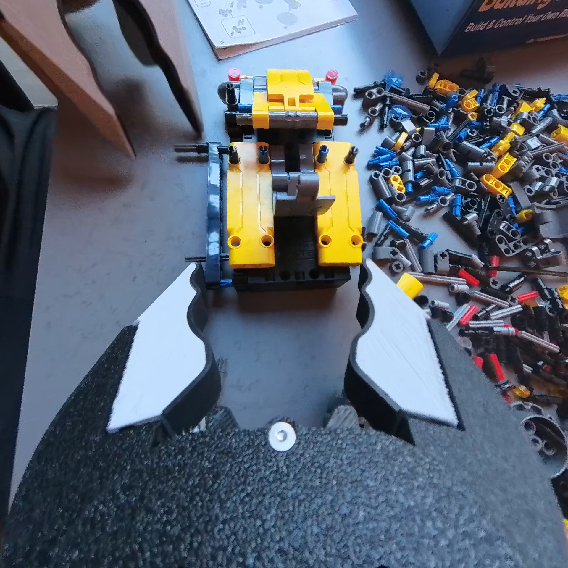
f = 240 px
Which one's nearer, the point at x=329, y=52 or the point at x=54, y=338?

the point at x=54, y=338

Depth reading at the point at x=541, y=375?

14.3 cm

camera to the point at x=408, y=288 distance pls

15.0 cm

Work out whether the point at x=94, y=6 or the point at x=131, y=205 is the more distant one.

the point at x=94, y=6

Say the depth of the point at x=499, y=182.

16.9 cm

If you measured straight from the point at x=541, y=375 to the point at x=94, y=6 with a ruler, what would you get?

40.8 cm

